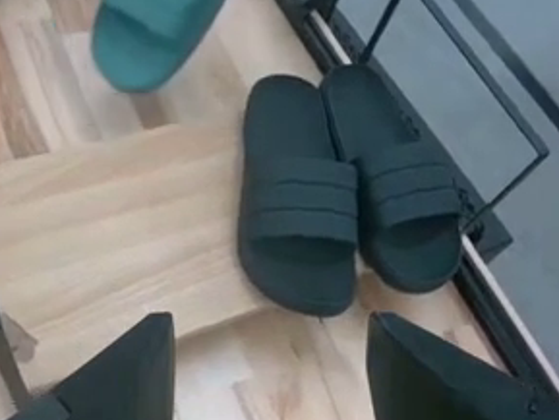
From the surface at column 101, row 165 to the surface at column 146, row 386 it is 19 inches.
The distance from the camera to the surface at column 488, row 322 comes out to 24 inches.
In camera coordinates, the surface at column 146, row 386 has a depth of 3 inches.
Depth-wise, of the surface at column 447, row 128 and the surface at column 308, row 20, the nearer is the surface at column 308, row 20.
